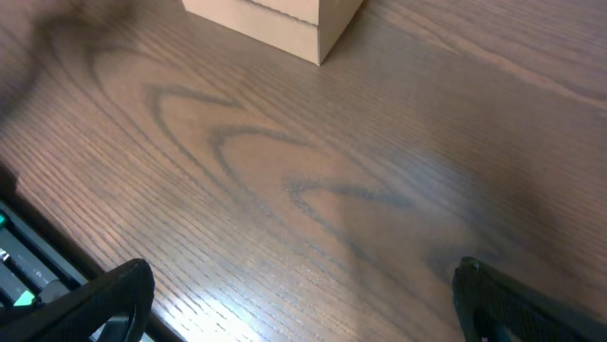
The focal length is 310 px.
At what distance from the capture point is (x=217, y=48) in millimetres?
355

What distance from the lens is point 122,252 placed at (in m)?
0.277

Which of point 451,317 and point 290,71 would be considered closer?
point 451,317

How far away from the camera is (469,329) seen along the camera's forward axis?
8.7 cm

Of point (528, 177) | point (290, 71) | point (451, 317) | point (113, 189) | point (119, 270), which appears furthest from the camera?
point (290, 71)

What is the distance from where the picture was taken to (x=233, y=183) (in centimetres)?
29.5

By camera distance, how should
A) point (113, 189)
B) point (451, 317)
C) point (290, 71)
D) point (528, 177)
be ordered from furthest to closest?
point (290, 71) → point (113, 189) → point (528, 177) → point (451, 317)

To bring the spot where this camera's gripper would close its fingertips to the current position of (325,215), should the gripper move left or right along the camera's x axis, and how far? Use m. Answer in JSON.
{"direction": "right", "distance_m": 0.023}

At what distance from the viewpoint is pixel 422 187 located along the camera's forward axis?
0.281 meters

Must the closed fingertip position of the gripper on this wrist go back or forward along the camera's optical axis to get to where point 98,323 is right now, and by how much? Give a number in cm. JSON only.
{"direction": "back", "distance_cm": 2.3}

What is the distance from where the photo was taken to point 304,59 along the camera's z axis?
0.341 meters

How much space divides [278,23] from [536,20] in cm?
29.0

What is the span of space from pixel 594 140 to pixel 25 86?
0.603 meters

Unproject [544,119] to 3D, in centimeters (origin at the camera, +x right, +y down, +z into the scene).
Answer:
(23.9, -4.9, 29.8)

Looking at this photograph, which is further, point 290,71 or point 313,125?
point 290,71

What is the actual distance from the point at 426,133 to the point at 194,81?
252 millimetres

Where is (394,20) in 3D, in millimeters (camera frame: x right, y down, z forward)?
(109, -173, 356)

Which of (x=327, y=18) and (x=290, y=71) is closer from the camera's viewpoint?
(x=327, y=18)

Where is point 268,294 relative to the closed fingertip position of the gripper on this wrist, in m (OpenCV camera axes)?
(-0.026, 0.069, 0.162)

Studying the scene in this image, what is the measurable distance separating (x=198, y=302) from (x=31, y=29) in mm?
404

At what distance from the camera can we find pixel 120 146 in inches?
12.47

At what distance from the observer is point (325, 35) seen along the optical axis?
1.006ft

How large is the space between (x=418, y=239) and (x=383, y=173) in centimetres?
6.6

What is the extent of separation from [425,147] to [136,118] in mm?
300

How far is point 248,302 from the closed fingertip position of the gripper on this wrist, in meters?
0.183

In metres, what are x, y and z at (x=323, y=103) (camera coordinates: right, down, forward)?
(0.024, -0.069, 0.321)

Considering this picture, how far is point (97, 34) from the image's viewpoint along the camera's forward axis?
14.77 inches
